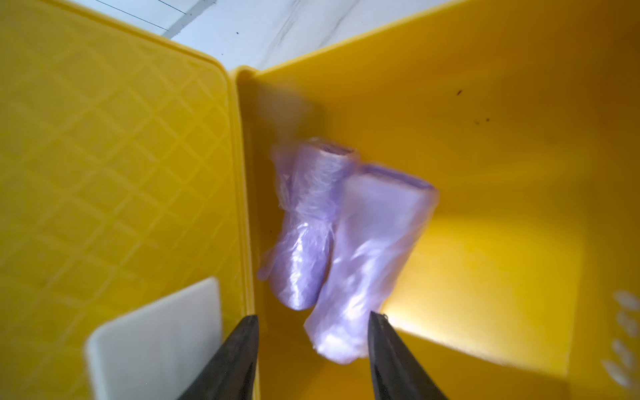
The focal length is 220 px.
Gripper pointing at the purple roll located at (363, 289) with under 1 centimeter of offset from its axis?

No.

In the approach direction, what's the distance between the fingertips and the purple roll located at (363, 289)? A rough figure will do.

2 centimeters along the approach axis.

